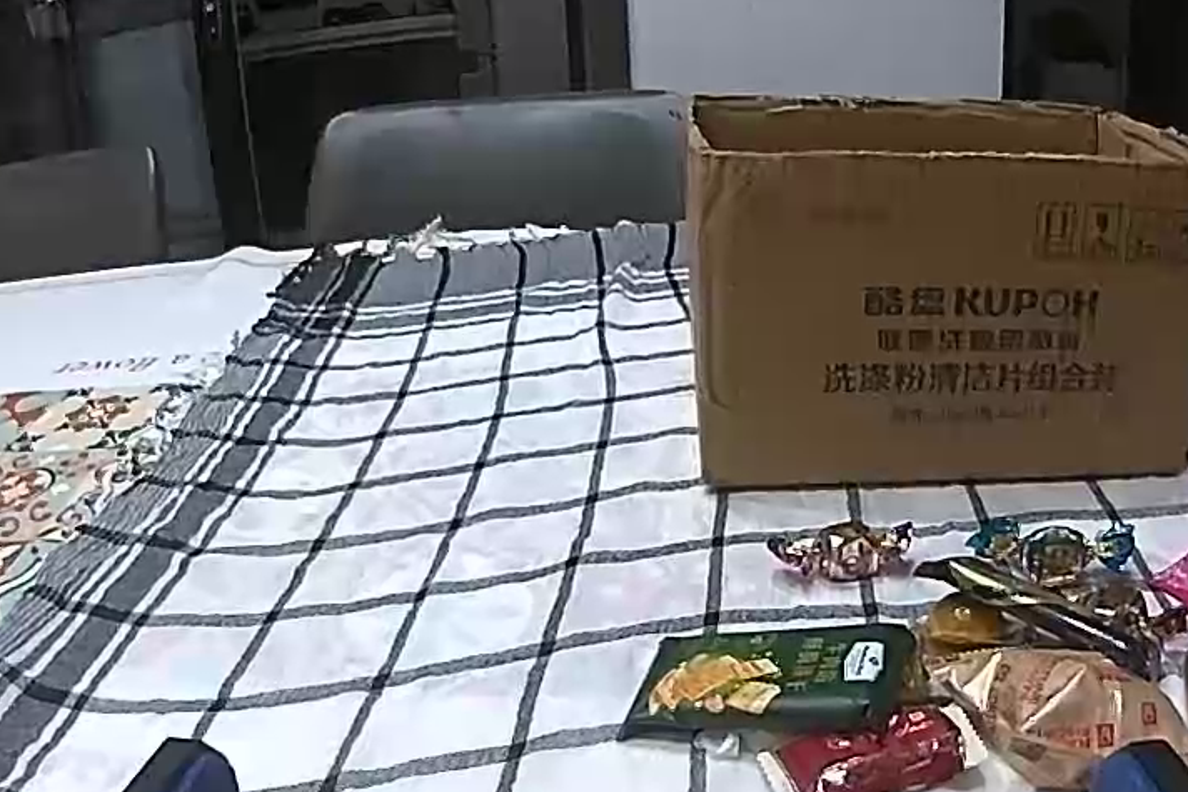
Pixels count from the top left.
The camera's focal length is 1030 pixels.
**Question:** Of the right or left border of the picture, which does the green cracker packet at 791,674 sit nearer to?
(A) left (B) right
**Answer:** (B) right

**Question:** Does the cardboard box at 968,290 need a bigger clear spot on the shelf than the green cracker packet at 791,674 before the robot sets it down?
(A) no (B) yes
**Answer:** (B) yes

**Question:** If you rescaled a life-size picture of the cardboard box at 968,290 to the real size of the green cracker packet at 791,674, would it get bigger?
(A) yes (B) no
**Answer:** (B) no

